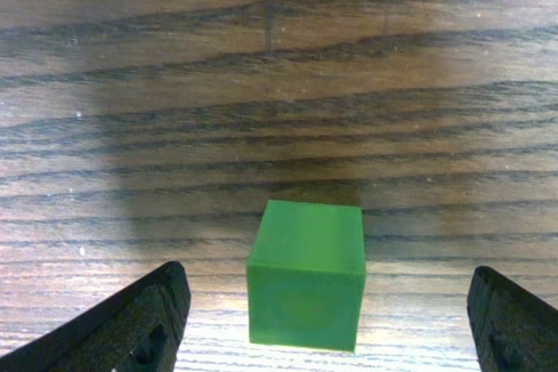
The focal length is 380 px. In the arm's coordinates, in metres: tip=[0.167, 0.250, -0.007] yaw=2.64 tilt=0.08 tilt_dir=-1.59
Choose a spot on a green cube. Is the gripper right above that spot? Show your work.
Green cube: pixel (306, 275)
Where the gripper would land: (326, 285)
Gap right in the picture ≈ -0.004 m
Gap up in the picture ≈ 0.015 m
Picture right, in the arm's axes = (cos(yaw), sin(yaw)) = (cos(2.64), sin(2.64)) = (-0.877, 0.481)
Picture up, in the arm's axes = (-sin(yaw), cos(yaw)) = (-0.481, -0.877)
Move = gap right × picture right + gap up × picture up = -0.004 × (-0.877, 0.481) + 0.015 × (-0.481, -0.877) = (-0.004, -0.015) m
Target = tip + move = (0.167, 0.250) + (-0.004, -0.015) = (0.163, 0.235) m
Length of the move = √((-0.004)² + (-0.015)²) = 0.016 m
Lined up (within 0.02 m)? 0.016 < 0.02, so yes
